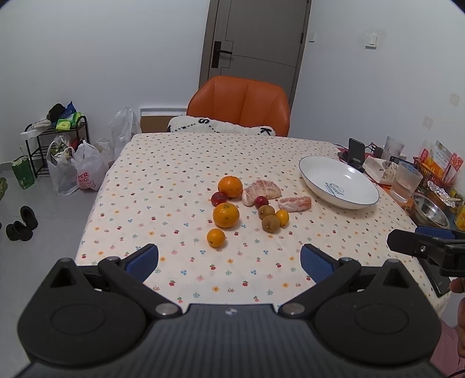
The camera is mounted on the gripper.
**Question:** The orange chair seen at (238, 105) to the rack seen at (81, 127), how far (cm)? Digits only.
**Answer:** 135.9

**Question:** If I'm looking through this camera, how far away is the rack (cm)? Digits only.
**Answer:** 141.8

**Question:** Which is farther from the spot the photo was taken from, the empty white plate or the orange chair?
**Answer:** orange chair

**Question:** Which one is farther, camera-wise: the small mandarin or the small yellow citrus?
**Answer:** small yellow citrus

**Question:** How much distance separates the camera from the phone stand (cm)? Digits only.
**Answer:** 61.1

